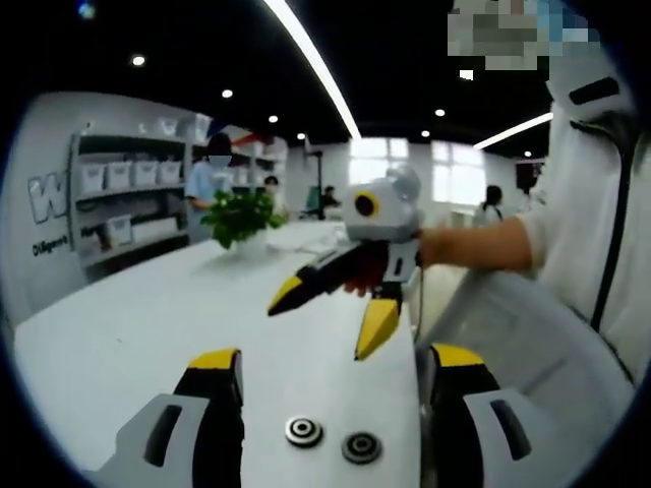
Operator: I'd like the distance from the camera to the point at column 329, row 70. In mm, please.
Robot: I'd say 1940 mm.
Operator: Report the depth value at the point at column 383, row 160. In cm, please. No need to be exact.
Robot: About 486 cm from the camera.
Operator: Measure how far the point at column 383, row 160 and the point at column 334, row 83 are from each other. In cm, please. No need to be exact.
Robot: Straight line: 288 cm.
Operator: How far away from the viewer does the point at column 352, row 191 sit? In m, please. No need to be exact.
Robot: 0.21 m from the camera.
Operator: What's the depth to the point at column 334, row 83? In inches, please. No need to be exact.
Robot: It's about 89 in away.
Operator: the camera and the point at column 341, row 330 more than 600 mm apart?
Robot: No.
